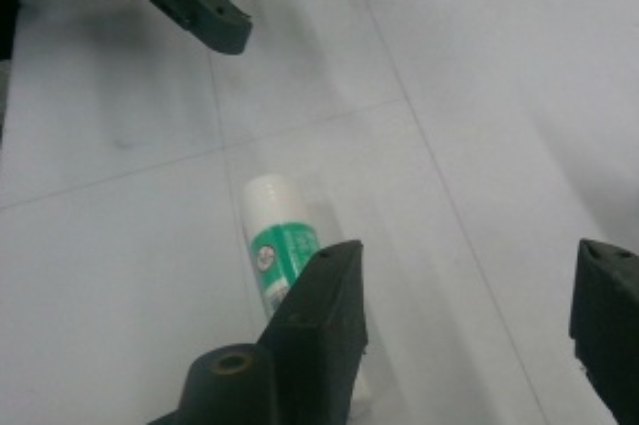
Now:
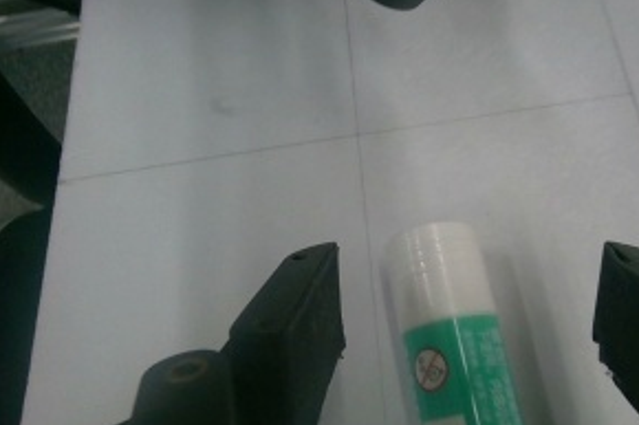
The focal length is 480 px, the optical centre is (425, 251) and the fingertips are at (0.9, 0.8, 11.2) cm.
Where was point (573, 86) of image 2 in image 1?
[369, 98]
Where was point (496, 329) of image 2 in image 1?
[311, 232]
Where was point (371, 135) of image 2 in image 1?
[233, 147]
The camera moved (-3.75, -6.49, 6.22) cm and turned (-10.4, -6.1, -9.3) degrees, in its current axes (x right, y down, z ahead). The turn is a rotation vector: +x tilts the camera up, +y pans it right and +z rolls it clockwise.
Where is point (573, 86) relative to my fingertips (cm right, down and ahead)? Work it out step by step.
Match in image 1: (369, 98)
Lens distortion: small
Without the rotation = (369, 98) rotated by (10.4, 6.1, 9.3) degrees = (453, -7)
Shift in x = 453 − 573 = -120 px
Pixels from centre = 453 − 425 = 28 px
Depth = (focal length × move right − pixels from centre × move ahead) ÷ shift = (480 × (-3.75) − 28 × 6.22) ÷ (-120) = (-1800 − 174.16) ÷ (-120) = -1974.16 ÷ (-120) = 16.5 cm
Right of the camera = (x − centre x) × depth ÷ focal length = (573 − 425) × 16.5 ÷ 480 = 5.1 cm
Down from the camera = (y − centre y) × depth ÷ focal length = (86 − 251) × 16.5 ÷ 480 = -5.7 cm
From the fingertips = (right, down, depth) − fingertips = (5.1, -5.7, 16.5) − (0.9, 0.8, 11.2) = (4.2, -6.5, 5.3) cm
Would closing now pinch that exact spot? no
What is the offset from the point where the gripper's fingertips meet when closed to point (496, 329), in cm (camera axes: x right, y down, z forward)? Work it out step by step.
Match in image 1: (311, 232)
Lens distortion: small
Without the rotation = (311, 232) rotated by (10.4, 6.1, 9.3) degrees = (373, 130)
Shift in y = 130 − 329 = -199 px
Pixels from centre = 130 − 251 = -121 px
Depth = (focal length × move down − pixels from centre × move ahead) ÷ shift = (480 × (-6.49) − (-121) × 6.22) ÷ (-199) = (-3115.2 − (-752.62)) ÷ (-199) = -2362.58 ÷ (-199) = 11.9 cm
Right of the camera = (x − centre x) × depth ÷ focal length = (496 − 425) × 11.9 ÷ 480 = 1.8 cm
Down from the camera = (y − centre y) × depth ÷ focal length = (329 − 251) × 11.9 ÷ 480 = 1.9 cm
From the fingertips = (right, down, depth) − fingertips = (1.8, 1.9, 11.9) − (0.9, 0.8, 11.2) = (0.9, 1.1, 0.7) cm
Would closing now pinch that exact spot? maybe
